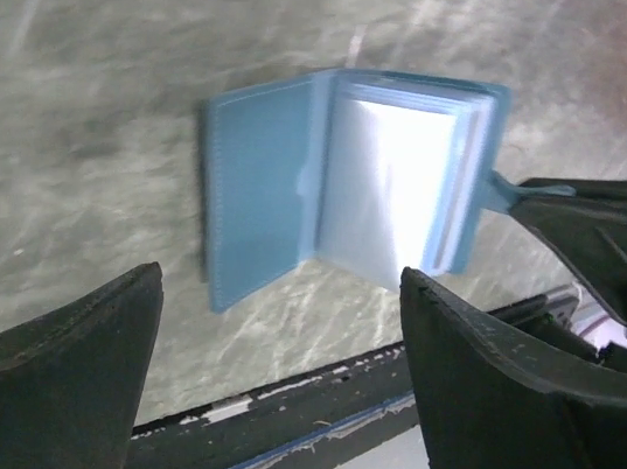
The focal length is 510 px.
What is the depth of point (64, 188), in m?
0.18
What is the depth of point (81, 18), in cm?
16.3
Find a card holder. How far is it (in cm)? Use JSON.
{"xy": [350, 152], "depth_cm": 24.5}
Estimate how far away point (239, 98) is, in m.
0.21
